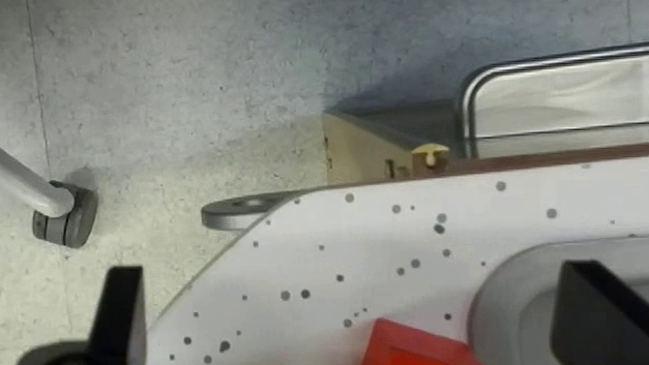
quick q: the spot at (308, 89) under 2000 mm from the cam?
yes
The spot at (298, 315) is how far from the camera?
253 mm
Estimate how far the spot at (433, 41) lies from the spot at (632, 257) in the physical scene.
570 mm
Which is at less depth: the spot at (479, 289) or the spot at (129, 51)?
the spot at (479, 289)
